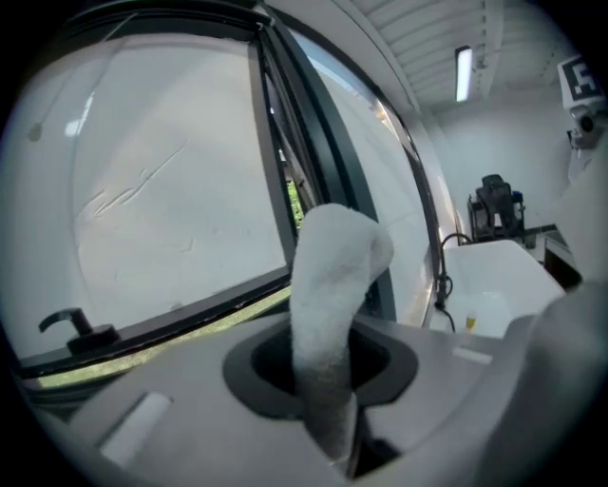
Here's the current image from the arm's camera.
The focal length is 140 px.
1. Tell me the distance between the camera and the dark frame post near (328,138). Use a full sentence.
From the viewpoint of this photo, the dark frame post near (328,138) is 19.1 centimetres away.
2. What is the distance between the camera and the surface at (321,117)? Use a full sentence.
From where the picture was taken, the surface at (321,117) is about 18.9 centimetres away.
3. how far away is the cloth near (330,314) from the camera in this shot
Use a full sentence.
The range from the camera to the cloth near (330,314) is 8.2 centimetres.
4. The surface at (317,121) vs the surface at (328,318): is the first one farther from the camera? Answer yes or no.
Yes
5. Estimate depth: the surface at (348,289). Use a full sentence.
Seen from the camera, the surface at (348,289) lies at a depth of 8.8 centimetres.
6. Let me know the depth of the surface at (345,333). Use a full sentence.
The surface at (345,333) lies at roughly 8.1 centimetres from the camera.
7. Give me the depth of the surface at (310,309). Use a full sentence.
The camera is separated from the surface at (310,309) by 8.3 centimetres.
